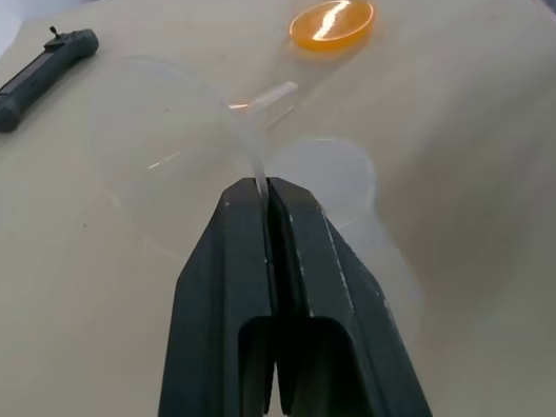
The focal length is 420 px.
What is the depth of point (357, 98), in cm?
38.1
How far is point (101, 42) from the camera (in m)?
0.69
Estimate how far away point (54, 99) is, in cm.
60.4
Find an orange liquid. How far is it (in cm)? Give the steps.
Position in the image: (330, 26)
Edge pixels: (291, 36), (374, 15)
Size in the image = sqrt((374 - 291)^2 + (36 - 15)^2) = 86 px
Actual size ≈ 9.2 cm
Depth = focal length * actual size / size in the image = 420 * 9.2 / 86 = 44.9 cm
